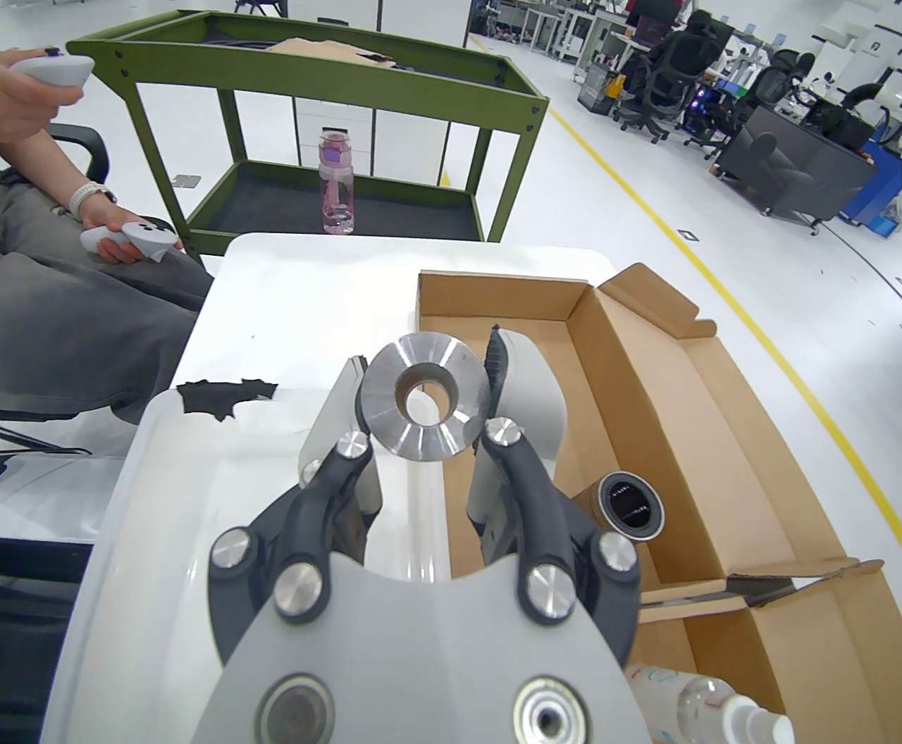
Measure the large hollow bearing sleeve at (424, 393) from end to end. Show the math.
Real size ~ 4.1 cm
Edges: (424, 332), (424, 461)
Size in pixels = 461 - 332 = 129 px
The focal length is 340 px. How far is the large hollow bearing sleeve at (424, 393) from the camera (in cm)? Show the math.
Depth = focal length * real size / size in pixels = 340 * 4.1 / 129 = 10.8 cm
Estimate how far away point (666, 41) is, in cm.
302.4
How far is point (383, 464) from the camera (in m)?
0.317
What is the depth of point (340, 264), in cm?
47.7
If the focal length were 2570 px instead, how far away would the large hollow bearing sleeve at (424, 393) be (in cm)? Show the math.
Depth = focal length * real size / size in pixels = 2570 * 4.1 / 129 = 81.7 cm
